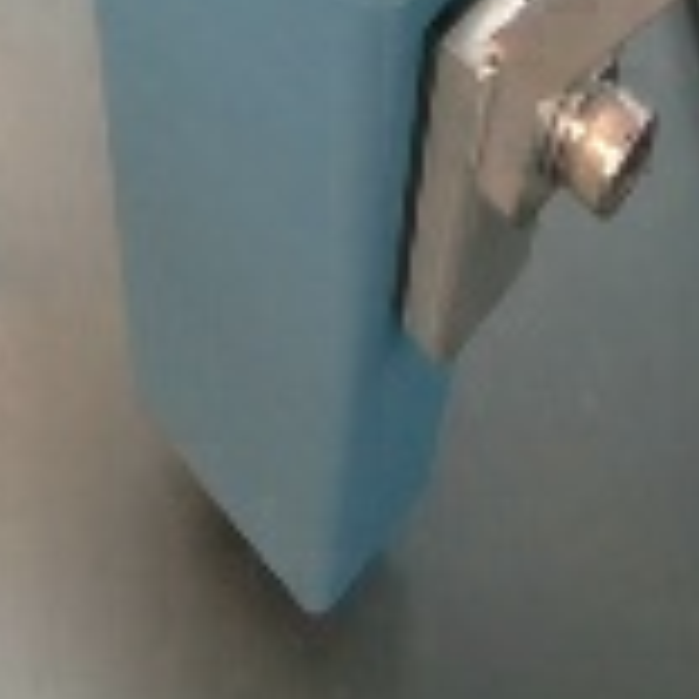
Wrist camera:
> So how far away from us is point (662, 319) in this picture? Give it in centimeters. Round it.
around 24cm
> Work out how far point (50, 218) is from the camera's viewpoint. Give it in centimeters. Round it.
around 23cm
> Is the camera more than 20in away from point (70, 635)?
no
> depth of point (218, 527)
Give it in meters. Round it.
around 0.21m
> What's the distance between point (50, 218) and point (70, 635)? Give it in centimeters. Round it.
around 8cm
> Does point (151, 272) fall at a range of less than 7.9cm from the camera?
no
